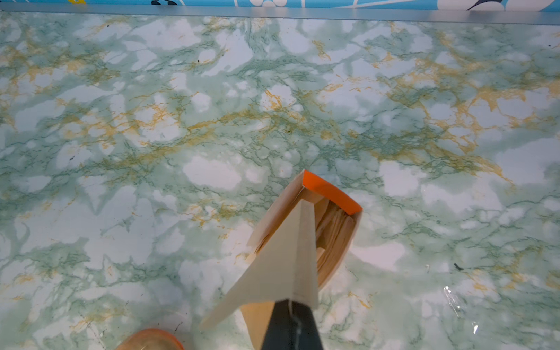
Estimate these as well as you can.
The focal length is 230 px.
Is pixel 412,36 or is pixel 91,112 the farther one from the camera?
Pixel 91,112.
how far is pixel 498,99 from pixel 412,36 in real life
5.2 inches.
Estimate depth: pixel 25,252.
13.6 inches.
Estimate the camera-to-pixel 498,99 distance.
10.9 inches.
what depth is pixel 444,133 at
11.0 inches.
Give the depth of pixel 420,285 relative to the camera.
10.0 inches.
